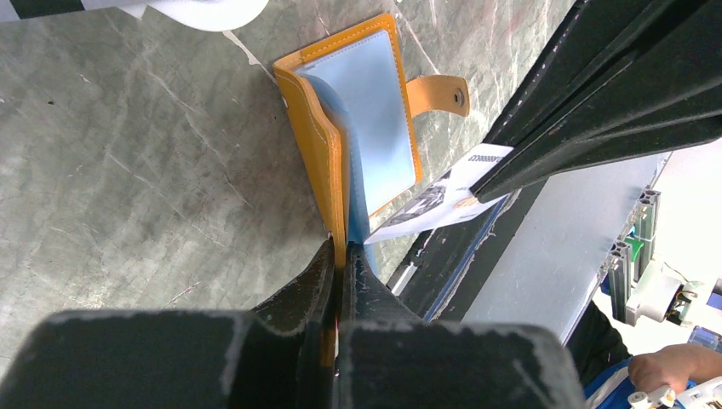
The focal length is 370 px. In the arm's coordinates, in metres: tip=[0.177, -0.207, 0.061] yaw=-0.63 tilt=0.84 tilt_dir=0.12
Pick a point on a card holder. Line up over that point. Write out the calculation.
Card holder: pixel (362, 94)
Where the gripper would land: (279, 210)
Gap right in the picture ≈ 0.047 m
Gap up in the picture ≈ 0.056 m
Picture right, in the arm's axes = (cos(yaw), sin(yaw)) = (cos(-0.63), sin(-0.63)) = (0.808, -0.589)
Picture up, in the arm's axes = (-sin(yaw), cos(yaw)) = (0.589, 0.808)
Move = gap right × picture right + gap up × picture up = 0.047 × (0.808, -0.589) + 0.056 × (0.589, 0.808) = (0.071, 0.018) m
Target = tip + move = (0.177, -0.207) + (0.071, 0.018) = (0.248, -0.189) m
Length of the move = √(0.071² + 0.018²) = 0.073 m
Already lined up (within 0.02 m)? 0.073 ≥ 0.02, so no
